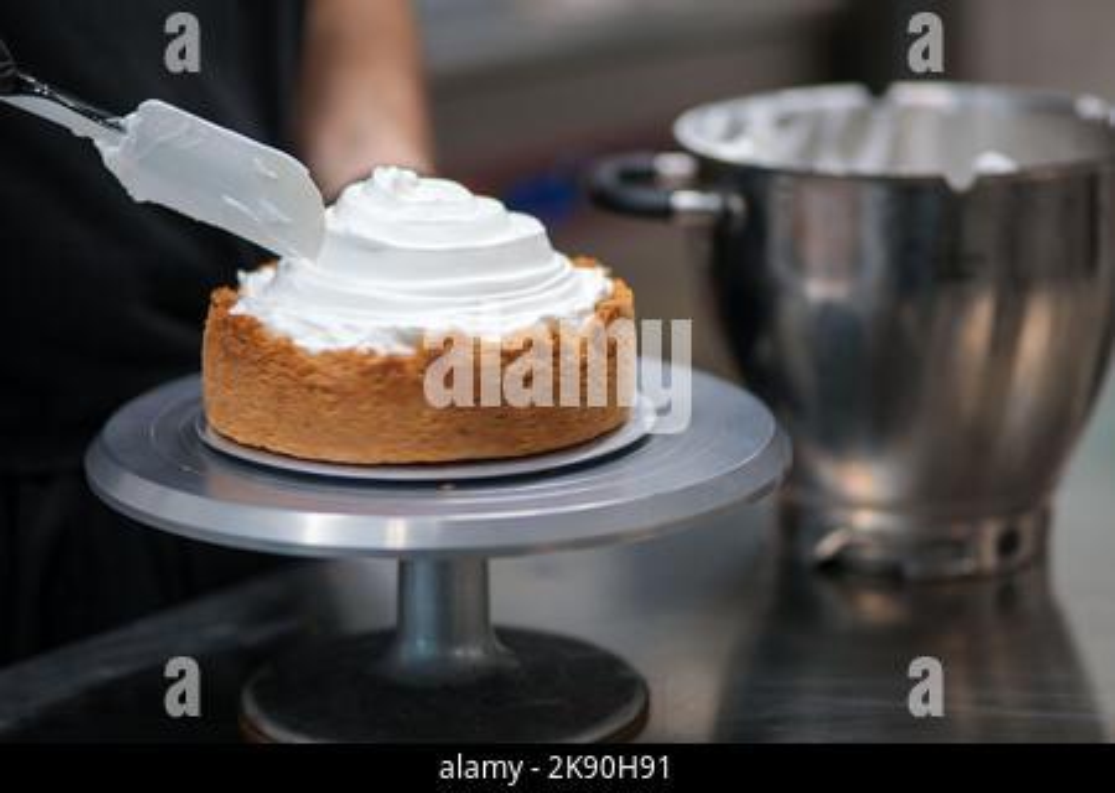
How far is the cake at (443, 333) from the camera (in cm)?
137.6
